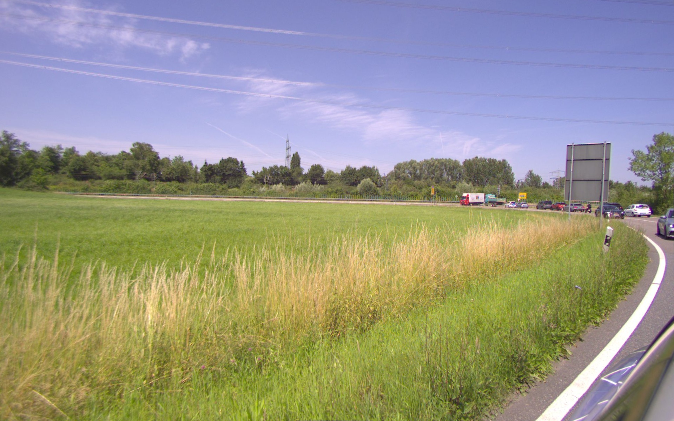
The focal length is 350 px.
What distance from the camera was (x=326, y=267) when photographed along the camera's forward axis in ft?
43.1

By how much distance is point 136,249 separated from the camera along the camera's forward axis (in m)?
16.4

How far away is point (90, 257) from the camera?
521 inches

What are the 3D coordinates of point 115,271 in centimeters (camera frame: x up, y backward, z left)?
(-206, -1142, 710)

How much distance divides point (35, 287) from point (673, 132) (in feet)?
208

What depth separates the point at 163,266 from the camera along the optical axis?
1293 centimetres

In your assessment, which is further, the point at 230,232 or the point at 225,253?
the point at 230,232

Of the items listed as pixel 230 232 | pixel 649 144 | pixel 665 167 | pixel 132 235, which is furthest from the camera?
pixel 649 144

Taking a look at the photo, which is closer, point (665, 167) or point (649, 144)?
point (665, 167)

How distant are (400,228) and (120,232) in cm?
2000

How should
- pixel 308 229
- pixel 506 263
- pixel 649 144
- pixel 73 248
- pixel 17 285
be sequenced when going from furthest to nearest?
1. pixel 649 144
2. pixel 308 229
3. pixel 73 248
4. pixel 17 285
5. pixel 506 263

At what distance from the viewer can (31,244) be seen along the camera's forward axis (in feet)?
50.4

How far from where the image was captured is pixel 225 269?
40.4 ft

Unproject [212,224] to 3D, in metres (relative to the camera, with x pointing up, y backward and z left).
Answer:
(-1.33, -27.13, 9.34)

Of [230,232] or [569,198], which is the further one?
[230,232]

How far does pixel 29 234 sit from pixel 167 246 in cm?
811

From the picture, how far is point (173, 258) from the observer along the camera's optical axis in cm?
1411

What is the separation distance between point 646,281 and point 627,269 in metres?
0.70

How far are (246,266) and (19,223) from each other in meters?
20.5

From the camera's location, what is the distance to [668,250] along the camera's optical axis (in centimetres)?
1185

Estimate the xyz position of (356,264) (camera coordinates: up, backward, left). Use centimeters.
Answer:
(-223, -1392, -95)

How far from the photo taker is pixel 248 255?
50.9 feet

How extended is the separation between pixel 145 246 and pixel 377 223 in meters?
20.7
